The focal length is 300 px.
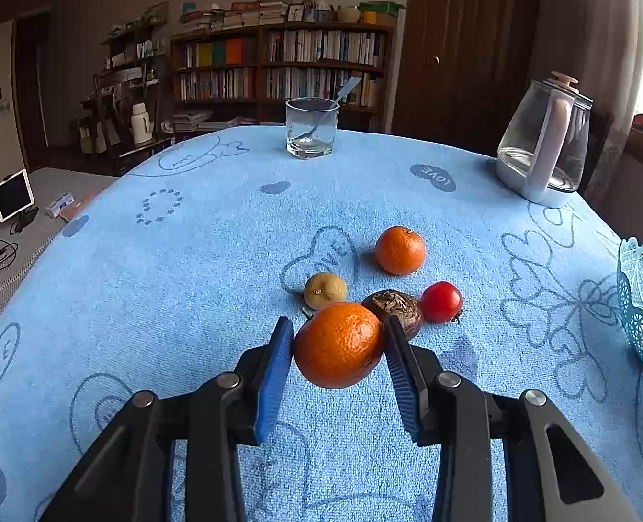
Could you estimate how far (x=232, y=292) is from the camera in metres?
0.204

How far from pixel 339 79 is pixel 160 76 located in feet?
4.933

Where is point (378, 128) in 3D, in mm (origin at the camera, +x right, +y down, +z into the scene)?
(352, -826, 1679)

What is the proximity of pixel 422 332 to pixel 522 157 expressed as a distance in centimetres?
40.4

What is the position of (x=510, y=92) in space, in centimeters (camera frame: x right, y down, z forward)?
(116.1, -103.9, 132.1)

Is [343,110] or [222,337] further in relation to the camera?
[343,110]

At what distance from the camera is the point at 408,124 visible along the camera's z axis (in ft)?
5.630

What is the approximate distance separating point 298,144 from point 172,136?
68.18 inches

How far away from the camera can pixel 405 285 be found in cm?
22.0

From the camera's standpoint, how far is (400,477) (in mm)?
116

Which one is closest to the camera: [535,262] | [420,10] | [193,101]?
[535,262]

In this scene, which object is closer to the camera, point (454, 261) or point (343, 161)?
point (454, 261)

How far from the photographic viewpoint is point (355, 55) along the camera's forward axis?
140.7 centimetres

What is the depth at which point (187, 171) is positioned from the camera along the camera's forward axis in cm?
33.4

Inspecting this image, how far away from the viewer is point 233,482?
4.7 cm

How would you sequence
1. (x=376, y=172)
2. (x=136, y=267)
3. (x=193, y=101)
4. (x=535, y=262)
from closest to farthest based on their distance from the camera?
1. (x=136, y=267)
2. (x=535, y=262)
3. (x=376, y=172)
4. (x=193, y=101)

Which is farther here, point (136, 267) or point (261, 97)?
point (261, 97)

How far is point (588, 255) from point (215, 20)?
224.9 centimetres

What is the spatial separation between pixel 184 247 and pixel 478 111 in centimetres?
191.8

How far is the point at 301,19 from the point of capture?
132.9cm

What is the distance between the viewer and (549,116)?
24.5cm

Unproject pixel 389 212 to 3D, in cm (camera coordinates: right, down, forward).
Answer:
(6.8, -4.9, 28.8)

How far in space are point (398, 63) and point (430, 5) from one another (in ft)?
1.555
